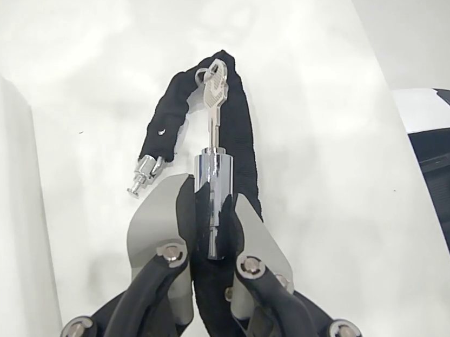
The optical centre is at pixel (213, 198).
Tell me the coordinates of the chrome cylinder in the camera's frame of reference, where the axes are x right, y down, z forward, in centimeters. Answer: [0.0, -1.6, 12.2]
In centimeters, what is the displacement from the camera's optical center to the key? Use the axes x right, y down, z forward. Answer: [0.2, -6.3, 13.1]
